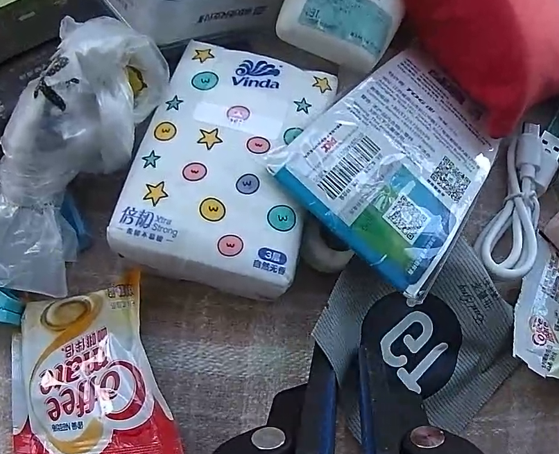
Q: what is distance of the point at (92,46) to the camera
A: The camera is 104 mm from the point at (92,46).
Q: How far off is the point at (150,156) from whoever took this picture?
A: 116 mm, roughly.
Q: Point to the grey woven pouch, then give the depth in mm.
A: (467,326), 129 mm
